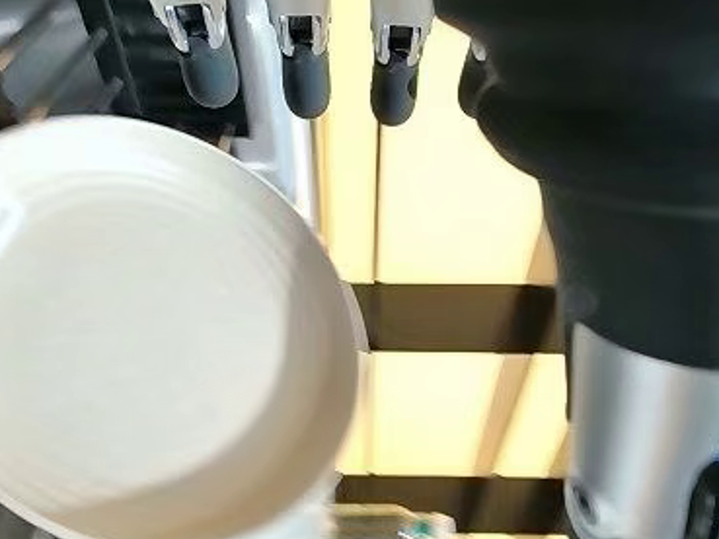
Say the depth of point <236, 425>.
The camera is 295 mm from point <236, 425>.
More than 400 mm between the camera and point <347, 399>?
no
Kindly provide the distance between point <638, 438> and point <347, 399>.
Roughly 242 mm.
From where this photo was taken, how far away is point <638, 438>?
The depth is 68 mm.
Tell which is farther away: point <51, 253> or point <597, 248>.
Point <51, 253> is deeper.
